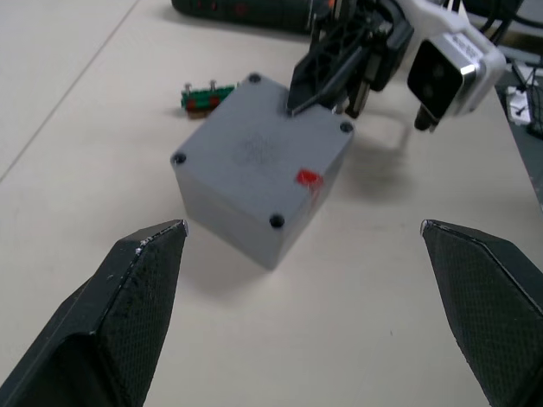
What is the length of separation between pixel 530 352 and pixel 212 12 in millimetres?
362

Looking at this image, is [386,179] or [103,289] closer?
[103,289]

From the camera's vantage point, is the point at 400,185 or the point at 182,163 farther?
the point at 400,185

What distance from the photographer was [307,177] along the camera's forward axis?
0.168 metres

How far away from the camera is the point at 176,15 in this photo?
352 millimetres

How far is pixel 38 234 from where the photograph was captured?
199 mm

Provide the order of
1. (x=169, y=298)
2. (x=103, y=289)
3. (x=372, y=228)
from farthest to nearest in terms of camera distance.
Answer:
(x=372, y=228)
(x=169, y=298)
(x=103, y=289)

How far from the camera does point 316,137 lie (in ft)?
0.589

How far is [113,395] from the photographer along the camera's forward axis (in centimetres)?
6.1

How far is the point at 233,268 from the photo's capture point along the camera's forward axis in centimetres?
19.8

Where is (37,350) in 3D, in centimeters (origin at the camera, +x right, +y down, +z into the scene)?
(-3.7, 2.3, 5.3)

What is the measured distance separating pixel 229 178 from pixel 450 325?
11.3 cm

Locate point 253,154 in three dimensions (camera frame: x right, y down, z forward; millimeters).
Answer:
(-9, -25, 174)

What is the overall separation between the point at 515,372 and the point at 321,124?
0.471 ft

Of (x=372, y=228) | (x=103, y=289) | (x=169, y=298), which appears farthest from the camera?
(x=372, y=228)

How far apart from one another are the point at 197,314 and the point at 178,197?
0.078 m

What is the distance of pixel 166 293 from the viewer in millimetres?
84

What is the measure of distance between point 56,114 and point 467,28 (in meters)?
0.290

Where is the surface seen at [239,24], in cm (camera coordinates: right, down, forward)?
(-3.4, -18.5, 34.9)

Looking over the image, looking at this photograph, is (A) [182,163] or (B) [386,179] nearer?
(A) [182,163]

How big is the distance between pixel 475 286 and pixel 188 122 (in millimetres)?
232

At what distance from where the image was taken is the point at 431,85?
0.669ft

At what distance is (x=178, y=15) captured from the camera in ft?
1.155
